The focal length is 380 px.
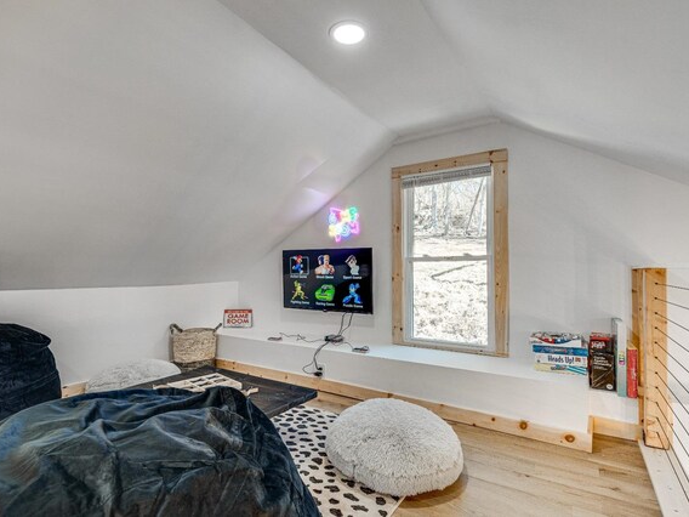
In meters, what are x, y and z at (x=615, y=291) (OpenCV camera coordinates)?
(1.98, 0.24, 2.81)

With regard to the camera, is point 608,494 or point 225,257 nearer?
point 608,494

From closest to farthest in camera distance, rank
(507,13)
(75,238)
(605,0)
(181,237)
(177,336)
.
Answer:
1. (605,0)
2. (507,13)
3. (75,238)
4. (181,237)
5. (177,336)

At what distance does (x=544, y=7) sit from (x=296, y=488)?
1.67 metres

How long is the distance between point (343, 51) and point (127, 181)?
1608 mm

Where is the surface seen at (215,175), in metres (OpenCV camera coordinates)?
(-0.98, -0.63, 2.88)

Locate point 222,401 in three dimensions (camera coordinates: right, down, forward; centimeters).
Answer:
(-39, 45, 121)

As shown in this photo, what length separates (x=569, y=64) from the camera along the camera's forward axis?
161 cm

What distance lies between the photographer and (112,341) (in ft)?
12.2

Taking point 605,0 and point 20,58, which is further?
point 20,58

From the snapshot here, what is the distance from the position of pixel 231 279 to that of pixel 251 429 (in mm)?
3804

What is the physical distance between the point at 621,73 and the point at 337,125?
198cm

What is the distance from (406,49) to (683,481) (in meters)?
2.85

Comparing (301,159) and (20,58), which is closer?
(20,58)

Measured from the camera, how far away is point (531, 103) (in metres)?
2.39

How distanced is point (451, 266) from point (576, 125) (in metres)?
1.51

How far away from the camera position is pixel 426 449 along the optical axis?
6.76 ft

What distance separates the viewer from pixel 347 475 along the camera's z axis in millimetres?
2121

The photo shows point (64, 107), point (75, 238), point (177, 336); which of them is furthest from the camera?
point (177, 336)

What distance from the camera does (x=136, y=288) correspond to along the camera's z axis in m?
3.90

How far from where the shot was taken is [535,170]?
3098mm

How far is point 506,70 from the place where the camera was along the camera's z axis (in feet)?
6.74

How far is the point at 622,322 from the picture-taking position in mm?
2745
